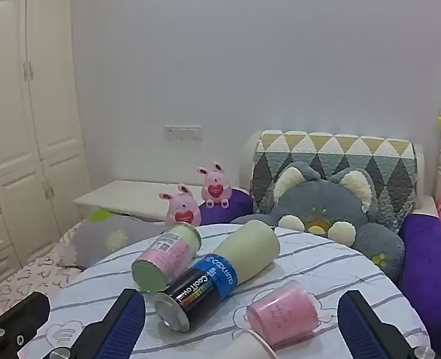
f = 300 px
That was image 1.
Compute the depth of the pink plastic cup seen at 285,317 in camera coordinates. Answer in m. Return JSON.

{"answer_m": 0.303}

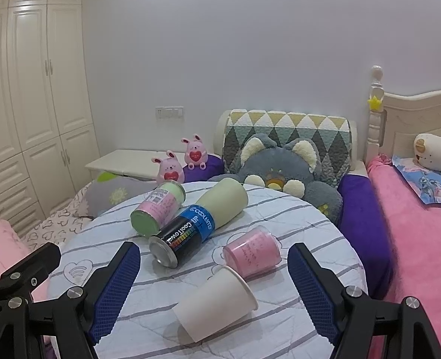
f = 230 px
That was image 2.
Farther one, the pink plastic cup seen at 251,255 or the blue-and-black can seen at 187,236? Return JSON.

{"answer": "blue-and-black can"}

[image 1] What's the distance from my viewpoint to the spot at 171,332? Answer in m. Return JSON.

{"answer_m": 0.355}

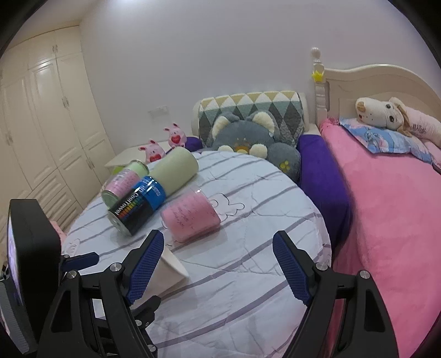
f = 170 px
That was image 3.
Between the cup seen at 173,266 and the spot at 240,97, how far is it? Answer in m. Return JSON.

{"answer_m": 1.063}

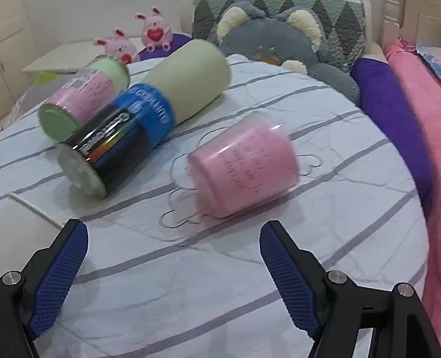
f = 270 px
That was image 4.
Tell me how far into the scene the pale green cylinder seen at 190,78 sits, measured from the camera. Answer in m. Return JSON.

{"answer_m": 0.277}

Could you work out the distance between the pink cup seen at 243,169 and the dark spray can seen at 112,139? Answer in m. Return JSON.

{"answer_m": 0.111}

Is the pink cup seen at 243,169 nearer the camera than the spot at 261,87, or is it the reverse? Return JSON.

{"answer": "pink cup seen at 243,169"}

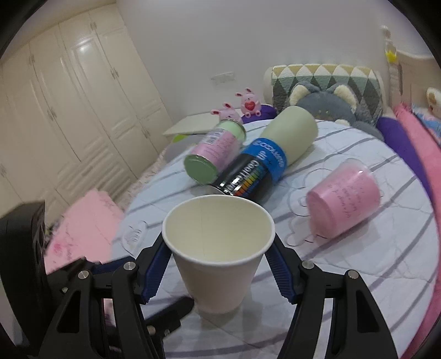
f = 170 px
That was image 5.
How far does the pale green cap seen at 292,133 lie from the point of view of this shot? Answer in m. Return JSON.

{"answer_m": 0.227}

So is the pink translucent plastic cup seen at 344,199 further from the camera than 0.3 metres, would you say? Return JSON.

{"answer": false}

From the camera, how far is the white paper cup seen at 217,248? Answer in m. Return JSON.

{"answer_m": 0.121}

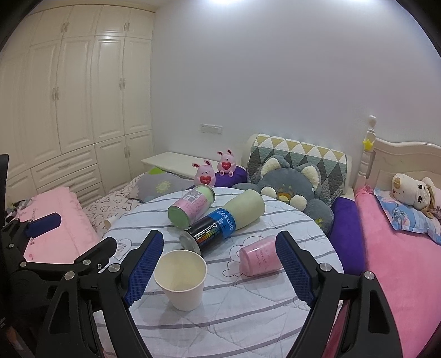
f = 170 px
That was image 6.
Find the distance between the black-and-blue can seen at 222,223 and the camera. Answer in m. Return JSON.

{"answer_m": 0.343}

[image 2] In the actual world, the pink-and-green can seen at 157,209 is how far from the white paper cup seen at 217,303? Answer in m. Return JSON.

{"answer_m": 0.235}

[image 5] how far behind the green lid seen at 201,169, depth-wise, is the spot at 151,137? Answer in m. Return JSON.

{"answer_m": 1.569}

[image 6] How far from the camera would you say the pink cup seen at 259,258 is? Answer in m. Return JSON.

{"answer_m": 0.261}

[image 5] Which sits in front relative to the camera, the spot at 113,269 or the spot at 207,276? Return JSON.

{"answer": "spot at 207,276"}

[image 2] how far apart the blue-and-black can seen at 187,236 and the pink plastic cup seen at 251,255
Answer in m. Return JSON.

{"answer_m": 0.110}

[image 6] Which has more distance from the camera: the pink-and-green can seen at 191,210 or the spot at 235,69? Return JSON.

{"answer": "spot at 235,69"}

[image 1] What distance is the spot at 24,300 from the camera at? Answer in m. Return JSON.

{"answer_m": 0.123}

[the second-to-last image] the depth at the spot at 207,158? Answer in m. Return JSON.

{"answer_m": 0.247}

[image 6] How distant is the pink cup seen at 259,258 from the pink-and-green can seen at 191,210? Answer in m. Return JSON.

{"answer_m": 0.192}

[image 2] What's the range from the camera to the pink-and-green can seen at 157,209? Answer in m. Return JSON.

{"answer_m": 0.419}

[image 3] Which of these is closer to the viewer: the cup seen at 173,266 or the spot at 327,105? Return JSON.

{"answer": "cup seen at 173,266"}

